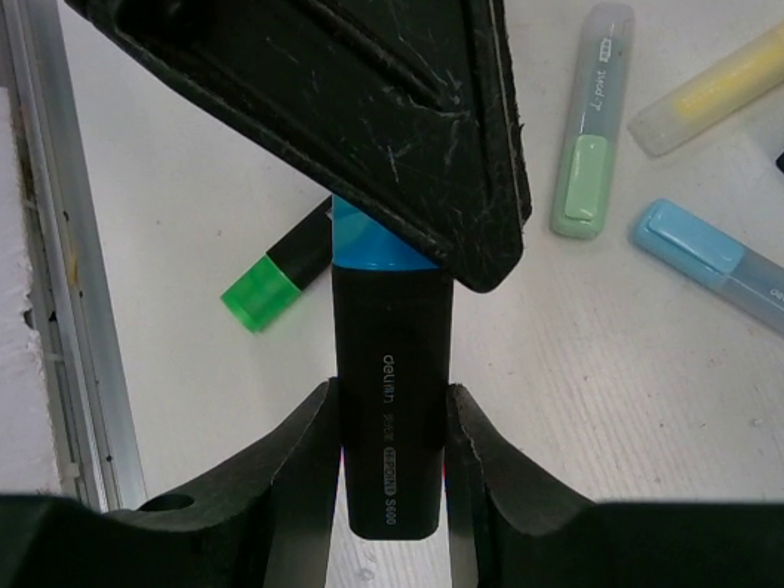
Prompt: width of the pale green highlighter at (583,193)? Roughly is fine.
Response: 2 centimetres

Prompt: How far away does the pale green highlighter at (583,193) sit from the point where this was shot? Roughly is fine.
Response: 26 centimetres

